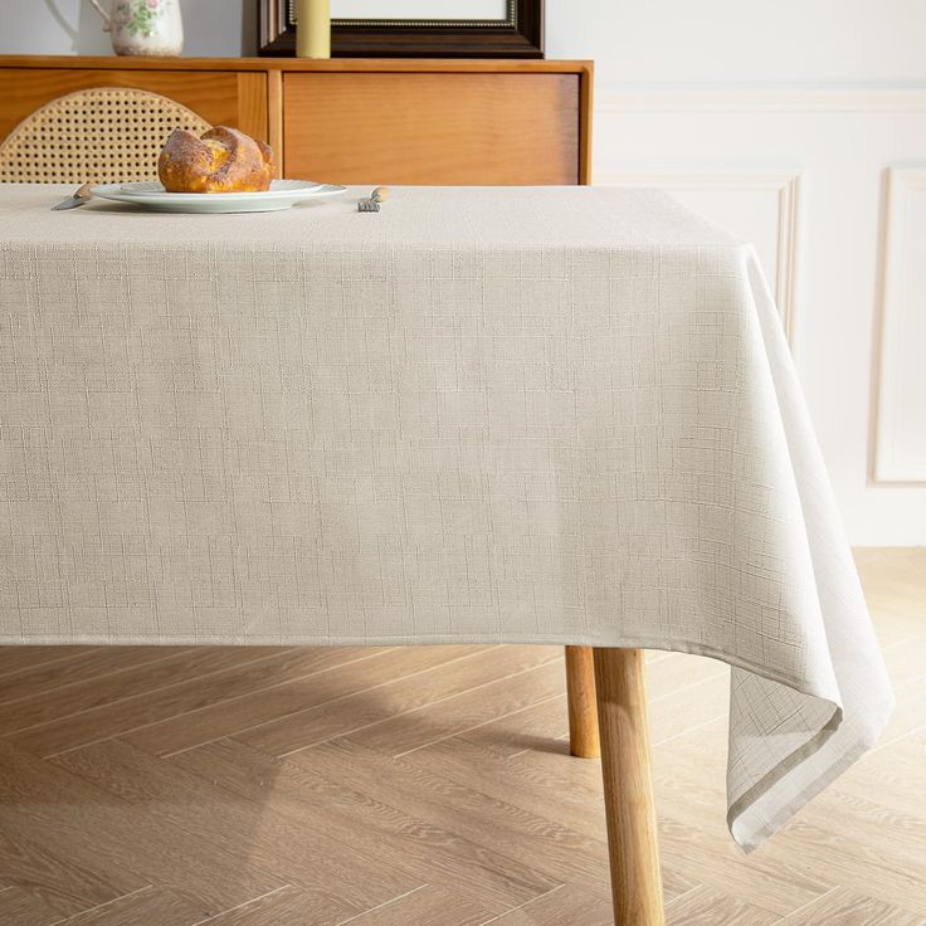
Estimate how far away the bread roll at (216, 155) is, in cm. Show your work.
Edges: (157, 160), (273, 160)
True span: about 13.0 cm
Span in pixels = 273 - 157 = 116 px
Focal length: about 2090 px
Distance from the camera = focal length * true span / span in pixels = 2090 * 13.0 / 116 = 234.2 cm
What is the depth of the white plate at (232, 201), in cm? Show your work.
Edges: (88, 199), (345, 193)
True span: about 28.2 cm
Span in pixels = sqrt((345 - 88)^2 + (199 - 193)^2) = 257 px
Distance from the camera = focal length * true span / span in pixels = 2090 * 28.2 / 257 = 229.3 cm
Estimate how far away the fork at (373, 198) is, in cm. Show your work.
Edges: (356, 211), (386, 190)
True span: about 4.1 cm
Span in pixels = sqrt((386 - 356)^2 + (211 - 190)^2) = 37 px
Distance from the camera = focal length * true span / span in pixels = 2090 * 4.1 / 37 = 231.6 cm
